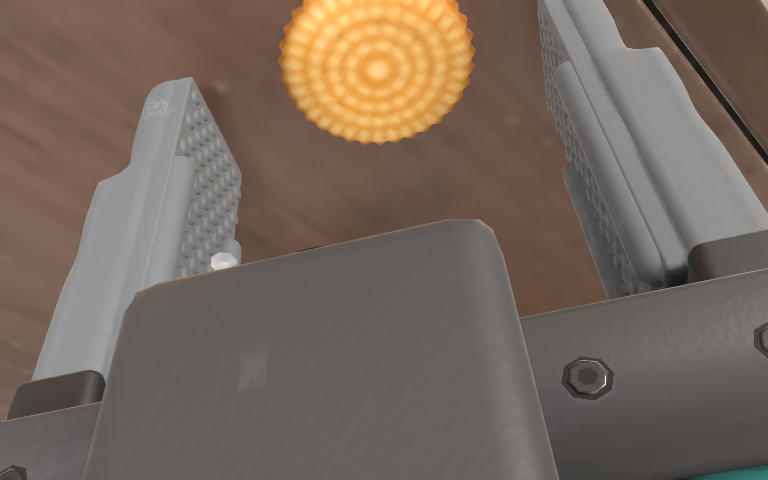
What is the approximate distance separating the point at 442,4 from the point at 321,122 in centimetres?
3.9

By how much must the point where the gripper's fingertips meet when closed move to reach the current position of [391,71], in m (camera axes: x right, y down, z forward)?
(0.003, -0.005, 0.007)

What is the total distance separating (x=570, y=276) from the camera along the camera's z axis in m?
0.222

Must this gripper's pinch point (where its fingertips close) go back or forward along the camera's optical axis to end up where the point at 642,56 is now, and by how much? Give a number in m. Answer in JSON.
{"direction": "back", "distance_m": 0.039}

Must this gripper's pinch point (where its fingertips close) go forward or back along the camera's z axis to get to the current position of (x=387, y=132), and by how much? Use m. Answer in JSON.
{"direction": "forward", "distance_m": 0.019}

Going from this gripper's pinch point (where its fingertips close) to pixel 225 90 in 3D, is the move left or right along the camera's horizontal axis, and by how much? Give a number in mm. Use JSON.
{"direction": "left", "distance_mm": 35}

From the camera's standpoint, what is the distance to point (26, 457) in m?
0.078

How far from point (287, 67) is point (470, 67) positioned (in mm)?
41

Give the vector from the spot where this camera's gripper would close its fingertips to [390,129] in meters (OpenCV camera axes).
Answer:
(0.003, 0.006, 0.018)

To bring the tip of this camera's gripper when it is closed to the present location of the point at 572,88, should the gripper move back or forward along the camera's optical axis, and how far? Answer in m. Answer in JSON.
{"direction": "back", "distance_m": 0.038}

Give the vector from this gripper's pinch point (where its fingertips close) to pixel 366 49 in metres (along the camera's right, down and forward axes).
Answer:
(-0.002, -0.009, 0.003)

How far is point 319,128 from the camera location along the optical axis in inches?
6.79

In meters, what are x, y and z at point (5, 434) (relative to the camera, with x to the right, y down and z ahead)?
(-0.042, 0.022, 0.081)

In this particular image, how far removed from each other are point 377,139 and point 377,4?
35 millimetres

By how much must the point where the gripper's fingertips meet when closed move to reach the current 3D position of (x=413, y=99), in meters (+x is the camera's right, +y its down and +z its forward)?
(0.009, 0.000, 0.012)

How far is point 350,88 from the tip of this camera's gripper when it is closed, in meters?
0.011

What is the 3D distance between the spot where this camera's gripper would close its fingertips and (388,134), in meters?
0.021

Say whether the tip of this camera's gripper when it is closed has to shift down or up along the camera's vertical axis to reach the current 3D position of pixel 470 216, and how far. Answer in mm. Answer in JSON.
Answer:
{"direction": "down", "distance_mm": 26}

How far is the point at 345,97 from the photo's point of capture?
0.544ft

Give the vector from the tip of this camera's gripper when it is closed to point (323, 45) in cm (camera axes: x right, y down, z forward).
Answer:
(-1.1, -1.0, 0.1)
